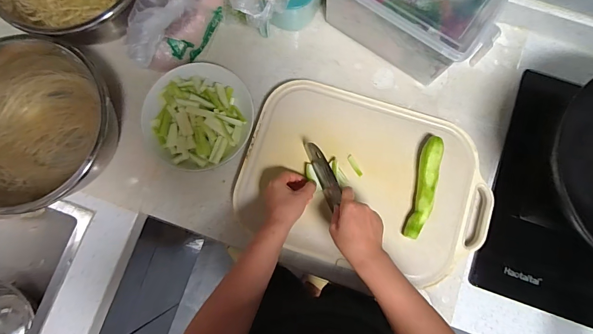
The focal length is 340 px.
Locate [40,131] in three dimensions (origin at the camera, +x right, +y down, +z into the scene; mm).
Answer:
(-460, -64, 616)

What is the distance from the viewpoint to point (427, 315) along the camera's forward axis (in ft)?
1.374

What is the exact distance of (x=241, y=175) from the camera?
62.1cm

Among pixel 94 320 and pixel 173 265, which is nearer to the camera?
pixel 94 320

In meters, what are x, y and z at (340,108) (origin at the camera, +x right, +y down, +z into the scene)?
(0.079, -0.107, 0.623)

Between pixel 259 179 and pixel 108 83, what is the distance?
34.9 centimetres

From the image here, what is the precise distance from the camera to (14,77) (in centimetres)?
60.1

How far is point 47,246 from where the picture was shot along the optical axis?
827 mm

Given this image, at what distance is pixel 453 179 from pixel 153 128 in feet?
1.798

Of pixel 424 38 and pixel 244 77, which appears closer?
pixel 424 38

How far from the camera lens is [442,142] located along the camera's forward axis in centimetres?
59.0

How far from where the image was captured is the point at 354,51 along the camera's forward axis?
0.697 m

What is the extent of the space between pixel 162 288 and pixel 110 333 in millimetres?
219

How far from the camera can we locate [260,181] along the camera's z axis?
0.615 m

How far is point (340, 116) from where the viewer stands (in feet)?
2.045

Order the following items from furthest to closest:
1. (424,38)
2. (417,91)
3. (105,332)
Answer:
(105,332)
(417,91)
(424,38)

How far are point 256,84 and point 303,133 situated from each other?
0.475 ft

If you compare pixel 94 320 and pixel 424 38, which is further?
pixel 94 320

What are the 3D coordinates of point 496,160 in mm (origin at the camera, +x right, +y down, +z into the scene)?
(374, -12, 638)

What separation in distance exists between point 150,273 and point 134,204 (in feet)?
2.645

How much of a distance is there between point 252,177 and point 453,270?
385 millimetres

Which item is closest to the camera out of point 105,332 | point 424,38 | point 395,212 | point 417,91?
point 424,38

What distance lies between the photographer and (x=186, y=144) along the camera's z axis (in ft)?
1.974
